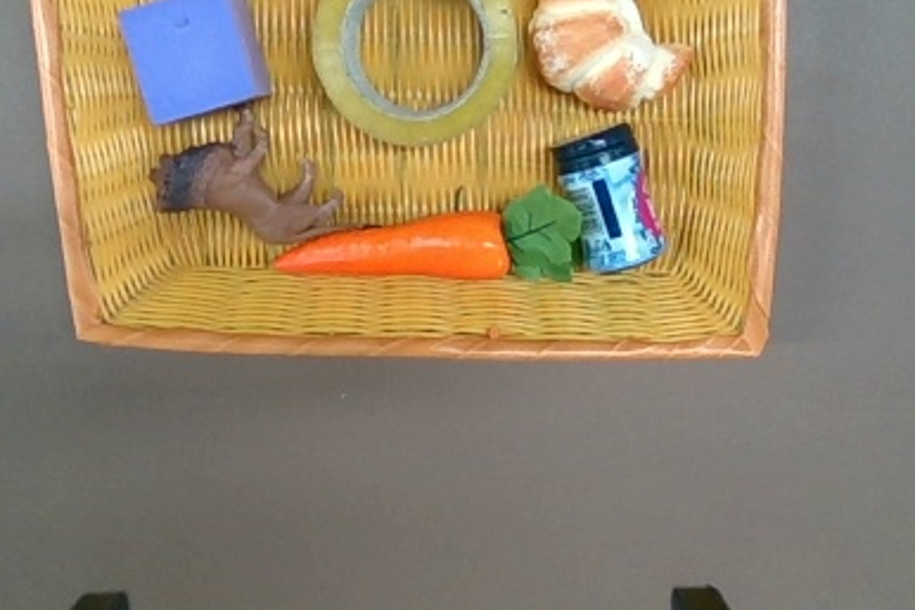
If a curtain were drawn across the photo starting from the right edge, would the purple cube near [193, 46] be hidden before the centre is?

No.

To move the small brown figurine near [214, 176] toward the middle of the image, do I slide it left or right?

Right.

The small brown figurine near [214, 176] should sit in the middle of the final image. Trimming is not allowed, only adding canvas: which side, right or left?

Left.

